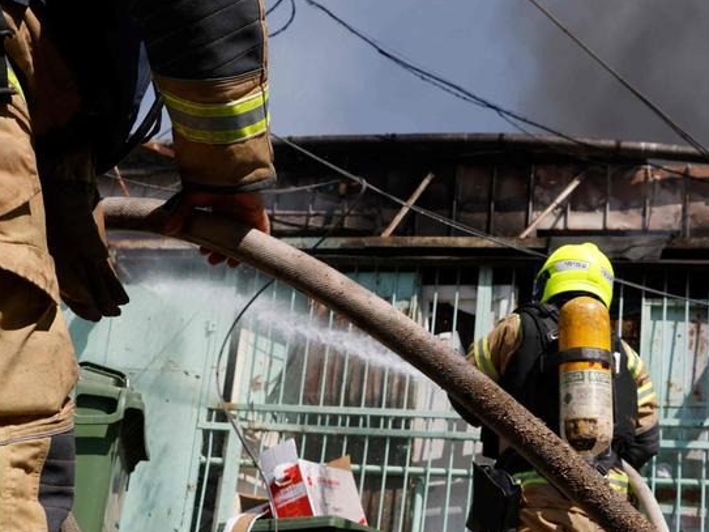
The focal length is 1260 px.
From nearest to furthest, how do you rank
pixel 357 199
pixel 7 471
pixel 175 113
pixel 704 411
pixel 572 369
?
1. pixel 7 471
2. pixel 175 113
3. pixel 572 369
4. pixel 704 411
5. pixel 357 199

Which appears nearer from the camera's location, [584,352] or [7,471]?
[7,471]

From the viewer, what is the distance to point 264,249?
2.24 meters

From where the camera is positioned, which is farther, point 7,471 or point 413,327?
point 413,327

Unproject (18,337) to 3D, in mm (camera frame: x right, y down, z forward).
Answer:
(-461, 98, 1782)

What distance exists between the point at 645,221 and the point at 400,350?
9606 mm

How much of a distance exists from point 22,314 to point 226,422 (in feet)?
28.5

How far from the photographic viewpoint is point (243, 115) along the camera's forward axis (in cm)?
205

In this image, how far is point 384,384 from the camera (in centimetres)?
1023

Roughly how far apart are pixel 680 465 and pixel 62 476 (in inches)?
322

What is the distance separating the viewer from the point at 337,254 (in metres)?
11.0

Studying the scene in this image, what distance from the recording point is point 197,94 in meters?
2.00

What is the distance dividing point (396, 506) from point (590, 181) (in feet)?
12.1

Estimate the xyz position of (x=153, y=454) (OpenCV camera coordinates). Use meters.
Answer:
(-1.59, 1.49, 10.24)

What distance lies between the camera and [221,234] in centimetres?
225

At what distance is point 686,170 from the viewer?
1152 cm

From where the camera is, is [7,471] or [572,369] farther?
[572,369]

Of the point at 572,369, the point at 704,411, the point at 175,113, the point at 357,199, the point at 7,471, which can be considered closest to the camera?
the point at 7,471

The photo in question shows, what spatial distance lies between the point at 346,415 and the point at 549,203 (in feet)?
9.82

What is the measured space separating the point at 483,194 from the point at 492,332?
6.55 metres

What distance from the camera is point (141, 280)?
418 inches

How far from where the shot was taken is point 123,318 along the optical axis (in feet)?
33.9

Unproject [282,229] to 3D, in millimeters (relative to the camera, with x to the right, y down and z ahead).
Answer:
(-659, -342, 11746)
